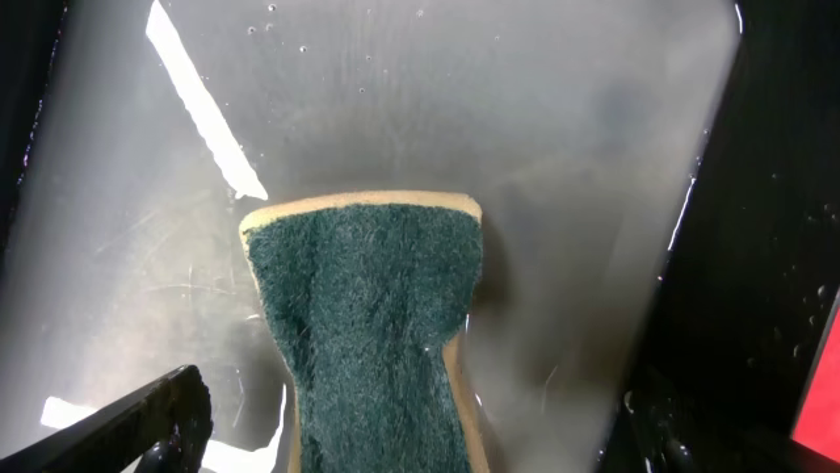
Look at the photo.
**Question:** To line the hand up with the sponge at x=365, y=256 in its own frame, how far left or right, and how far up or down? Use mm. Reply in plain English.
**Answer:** Shift 11 mm left and 29 mm up.

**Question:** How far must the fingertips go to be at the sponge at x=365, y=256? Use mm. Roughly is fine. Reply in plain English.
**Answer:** 32 mm, roughly.

